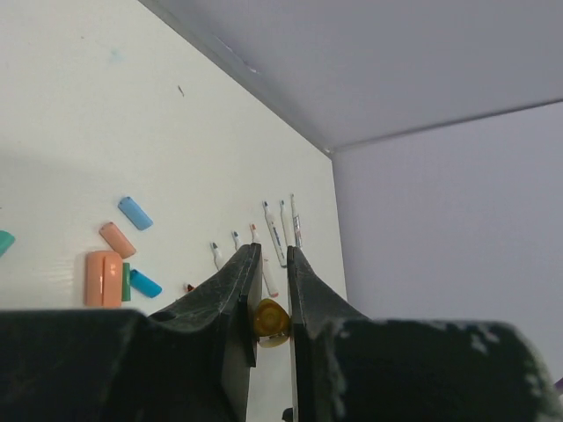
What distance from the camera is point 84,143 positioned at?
263 millimetres

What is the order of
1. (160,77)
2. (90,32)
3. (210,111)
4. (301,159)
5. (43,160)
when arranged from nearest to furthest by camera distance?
1. (43,160)
2. (90,32)
3. (160,77)
4. (210,111)
5. (301,159)

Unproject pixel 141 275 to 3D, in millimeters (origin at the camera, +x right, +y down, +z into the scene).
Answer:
(-118, 50, 282)

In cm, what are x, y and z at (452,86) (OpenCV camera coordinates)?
(32.1, -24.5, 65.5)

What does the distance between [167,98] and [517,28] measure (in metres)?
0.500

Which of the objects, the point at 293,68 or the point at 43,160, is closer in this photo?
the point at 43,160

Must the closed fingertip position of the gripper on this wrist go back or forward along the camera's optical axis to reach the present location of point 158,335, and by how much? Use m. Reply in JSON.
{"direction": "back", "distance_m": 0.108}

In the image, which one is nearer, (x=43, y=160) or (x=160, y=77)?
(x=43, y=160)

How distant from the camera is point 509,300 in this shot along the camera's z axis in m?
0.730

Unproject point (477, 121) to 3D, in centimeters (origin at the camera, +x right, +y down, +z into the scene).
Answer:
(45.2, -21.8, 80.2)

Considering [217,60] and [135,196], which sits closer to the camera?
[135,196]

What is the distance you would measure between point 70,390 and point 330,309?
0.191 ft

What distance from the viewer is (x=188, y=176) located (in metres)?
0.370

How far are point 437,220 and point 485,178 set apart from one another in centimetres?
14.0

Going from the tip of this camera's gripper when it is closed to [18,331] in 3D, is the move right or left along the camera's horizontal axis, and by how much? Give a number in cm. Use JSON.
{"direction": "left", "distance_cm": 2.2}

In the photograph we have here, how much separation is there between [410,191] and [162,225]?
2.238 ft

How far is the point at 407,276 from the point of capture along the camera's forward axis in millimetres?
830

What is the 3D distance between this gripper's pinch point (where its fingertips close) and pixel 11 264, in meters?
0.172

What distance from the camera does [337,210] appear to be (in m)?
0.925

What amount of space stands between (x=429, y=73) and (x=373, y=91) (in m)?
0.103

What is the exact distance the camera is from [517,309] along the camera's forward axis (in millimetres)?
721

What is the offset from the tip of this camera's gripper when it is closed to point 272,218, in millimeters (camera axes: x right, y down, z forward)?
(-15, -10, 372)

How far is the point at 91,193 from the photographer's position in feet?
0.858

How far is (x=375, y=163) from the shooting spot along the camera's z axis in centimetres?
90.2

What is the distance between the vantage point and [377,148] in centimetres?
90.3

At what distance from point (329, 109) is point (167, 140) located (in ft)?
1.485

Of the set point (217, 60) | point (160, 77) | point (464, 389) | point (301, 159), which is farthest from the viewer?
point (301, 159)
